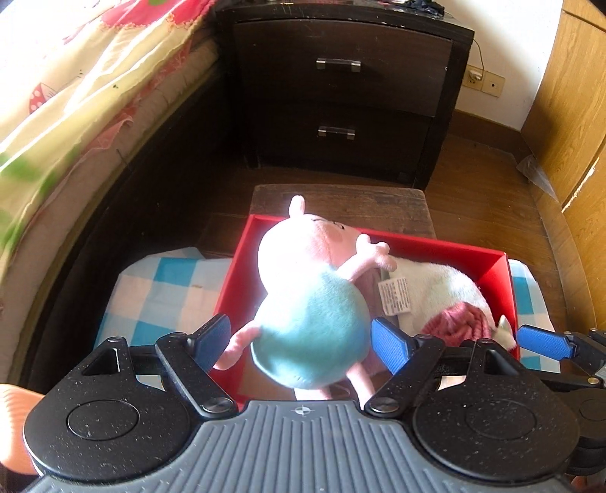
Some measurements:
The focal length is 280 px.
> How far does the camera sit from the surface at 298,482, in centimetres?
About 3.9 centimetres.
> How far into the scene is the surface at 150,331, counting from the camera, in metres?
About 0.288 metres.
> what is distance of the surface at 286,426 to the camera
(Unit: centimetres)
About 5.4 centimetres.
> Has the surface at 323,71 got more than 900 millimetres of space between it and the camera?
No.
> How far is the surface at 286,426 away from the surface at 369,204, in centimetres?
About 38.2 centimetres.
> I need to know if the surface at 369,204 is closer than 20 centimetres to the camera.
No.
